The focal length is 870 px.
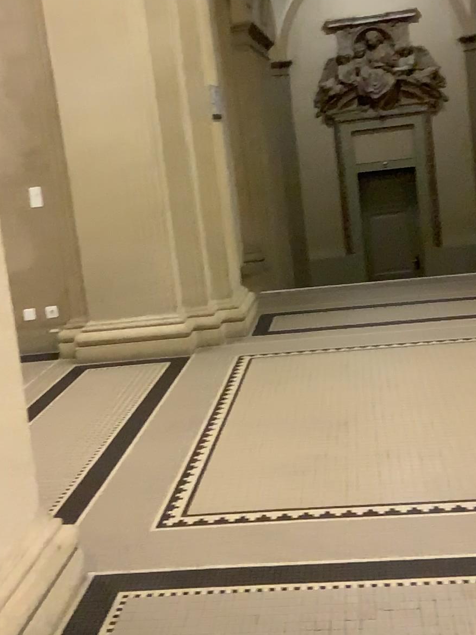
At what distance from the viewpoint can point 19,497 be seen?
110 inches

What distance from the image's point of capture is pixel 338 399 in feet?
15.3

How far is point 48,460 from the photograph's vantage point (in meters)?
4.20

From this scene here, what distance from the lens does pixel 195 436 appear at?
4.33 m

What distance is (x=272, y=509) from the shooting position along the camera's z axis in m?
3.42

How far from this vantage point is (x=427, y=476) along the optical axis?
352 cm

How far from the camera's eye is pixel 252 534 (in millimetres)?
3243

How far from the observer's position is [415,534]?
3082mm
